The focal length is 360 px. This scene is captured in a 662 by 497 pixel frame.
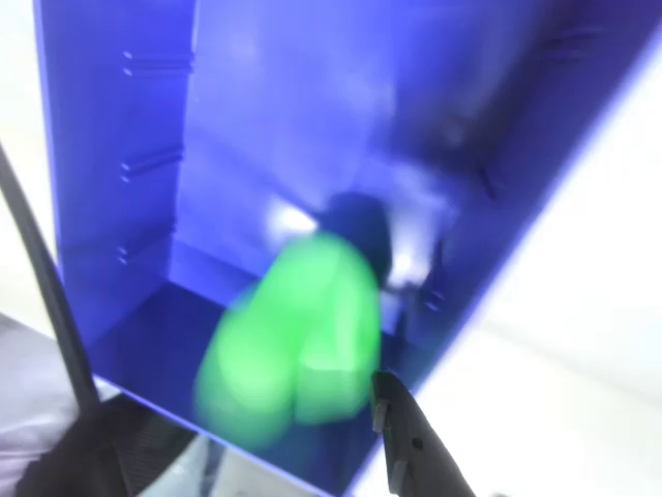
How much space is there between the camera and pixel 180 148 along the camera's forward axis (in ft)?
0.587

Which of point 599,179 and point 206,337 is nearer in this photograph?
point 599,179

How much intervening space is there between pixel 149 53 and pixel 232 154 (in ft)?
0.166

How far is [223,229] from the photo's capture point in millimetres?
191

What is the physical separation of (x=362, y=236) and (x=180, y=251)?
10.5 centimetres

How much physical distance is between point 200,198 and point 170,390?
9.7cm

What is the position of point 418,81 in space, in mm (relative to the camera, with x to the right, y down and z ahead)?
(45, -73, 139)

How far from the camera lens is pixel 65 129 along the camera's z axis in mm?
124

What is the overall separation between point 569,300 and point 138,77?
0.198 meters

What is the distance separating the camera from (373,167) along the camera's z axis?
0.155 metres

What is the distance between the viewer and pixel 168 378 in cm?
17.7

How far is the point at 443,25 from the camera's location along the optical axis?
13.0 centimetres

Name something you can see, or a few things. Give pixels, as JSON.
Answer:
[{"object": "green duck", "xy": [295, 343]}]

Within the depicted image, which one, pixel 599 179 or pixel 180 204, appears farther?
pixel 180 204

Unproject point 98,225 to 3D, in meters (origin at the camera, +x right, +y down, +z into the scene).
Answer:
(-0.087, -0.020, 0.154)

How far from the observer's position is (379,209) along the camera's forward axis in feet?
0.528

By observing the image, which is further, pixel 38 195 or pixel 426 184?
pixel 38 195

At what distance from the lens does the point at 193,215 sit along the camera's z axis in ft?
0.636
